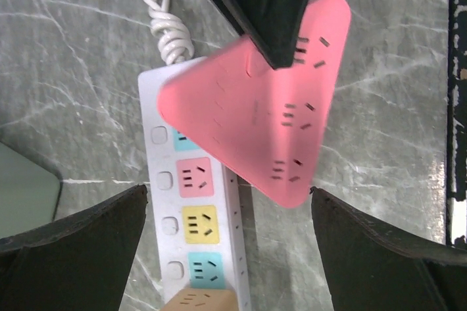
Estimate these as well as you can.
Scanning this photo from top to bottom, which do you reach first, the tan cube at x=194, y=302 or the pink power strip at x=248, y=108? the pink power strip
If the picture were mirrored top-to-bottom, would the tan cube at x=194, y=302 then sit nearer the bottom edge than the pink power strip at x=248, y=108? no
